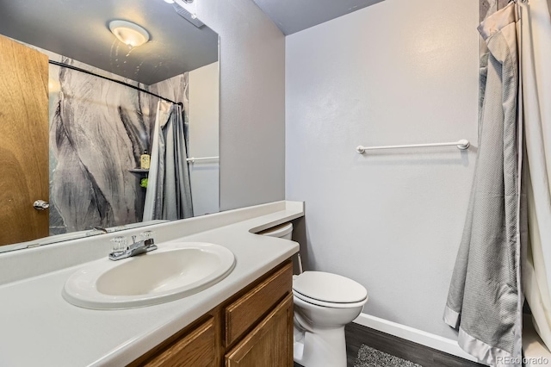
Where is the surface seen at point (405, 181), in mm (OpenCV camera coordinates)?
(834, -14, 1456)

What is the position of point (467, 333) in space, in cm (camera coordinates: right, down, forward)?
(97, 76, 115)

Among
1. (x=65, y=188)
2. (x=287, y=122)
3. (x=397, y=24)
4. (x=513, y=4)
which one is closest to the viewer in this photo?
(x=65, y=188)

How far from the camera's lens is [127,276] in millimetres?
742

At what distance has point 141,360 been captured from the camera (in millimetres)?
429

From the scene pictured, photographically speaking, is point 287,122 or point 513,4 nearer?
point 513,4

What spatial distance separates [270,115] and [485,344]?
70.4 inches

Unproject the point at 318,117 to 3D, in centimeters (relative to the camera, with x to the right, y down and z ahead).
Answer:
(33, -51, 176)

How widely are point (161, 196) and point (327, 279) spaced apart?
3.47 feet

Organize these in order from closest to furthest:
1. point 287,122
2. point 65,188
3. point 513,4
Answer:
point 65,188, point 513,4, point 287,122

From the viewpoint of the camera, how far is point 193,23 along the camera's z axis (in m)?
1.20

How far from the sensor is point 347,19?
1624 mm

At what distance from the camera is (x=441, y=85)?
1.36 meters

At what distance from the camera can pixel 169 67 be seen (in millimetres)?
1083

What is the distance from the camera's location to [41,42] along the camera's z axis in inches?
29.0

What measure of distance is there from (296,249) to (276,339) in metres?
0.33

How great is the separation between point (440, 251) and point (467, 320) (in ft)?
1.17

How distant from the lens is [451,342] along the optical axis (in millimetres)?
1347

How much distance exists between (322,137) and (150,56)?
1.19m

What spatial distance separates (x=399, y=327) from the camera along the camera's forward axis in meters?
1.48

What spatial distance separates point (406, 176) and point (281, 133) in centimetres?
97

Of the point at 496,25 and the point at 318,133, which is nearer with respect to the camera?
the point at 496,25

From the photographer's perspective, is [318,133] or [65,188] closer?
[65,188]
